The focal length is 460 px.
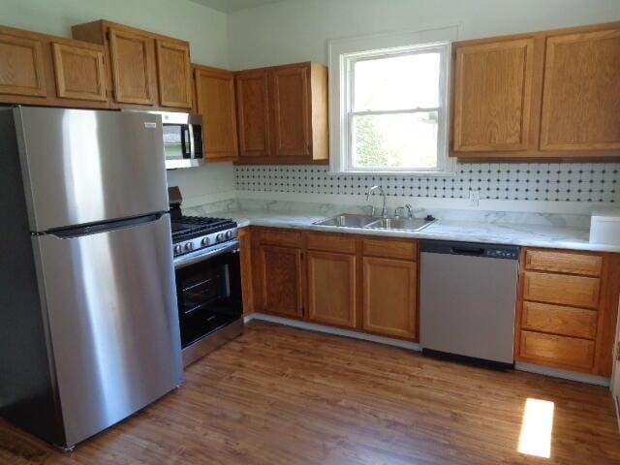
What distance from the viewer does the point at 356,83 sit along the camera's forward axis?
12.5ft

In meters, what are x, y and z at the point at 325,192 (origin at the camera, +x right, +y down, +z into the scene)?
(0.14, -0.35, 4.05)

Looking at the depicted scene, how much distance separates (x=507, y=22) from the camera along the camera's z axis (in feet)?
10.3

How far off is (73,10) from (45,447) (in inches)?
104

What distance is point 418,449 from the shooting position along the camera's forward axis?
2.25m

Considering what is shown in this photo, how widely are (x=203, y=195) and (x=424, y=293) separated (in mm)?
2138

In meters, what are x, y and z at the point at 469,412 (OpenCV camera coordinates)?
(0.88, 1.00, 2.55)

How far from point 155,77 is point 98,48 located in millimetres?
431

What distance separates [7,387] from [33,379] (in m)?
0.34

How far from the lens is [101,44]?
283 centimetres

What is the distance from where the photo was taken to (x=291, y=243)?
3.62 metres

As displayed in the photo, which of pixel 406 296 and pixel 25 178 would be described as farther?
pixel 406 296

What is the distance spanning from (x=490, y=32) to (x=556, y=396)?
7.89 ft

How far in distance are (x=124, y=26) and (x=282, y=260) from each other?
1.96 meters

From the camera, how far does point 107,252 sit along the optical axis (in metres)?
2.34

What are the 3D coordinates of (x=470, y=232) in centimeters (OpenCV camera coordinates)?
(106, 0, 305)

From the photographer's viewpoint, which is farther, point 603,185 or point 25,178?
point 603,185

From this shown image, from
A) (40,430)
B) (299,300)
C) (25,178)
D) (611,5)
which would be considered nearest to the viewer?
(25,178)

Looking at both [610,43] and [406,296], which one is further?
[406,296]

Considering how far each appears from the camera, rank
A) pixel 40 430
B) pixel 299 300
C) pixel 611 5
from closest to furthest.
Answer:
pixel 40 430, pixel 611 5, pixel 299 300

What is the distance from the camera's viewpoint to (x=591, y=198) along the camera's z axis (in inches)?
121

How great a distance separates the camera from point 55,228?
212cm

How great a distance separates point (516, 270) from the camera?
2791mm
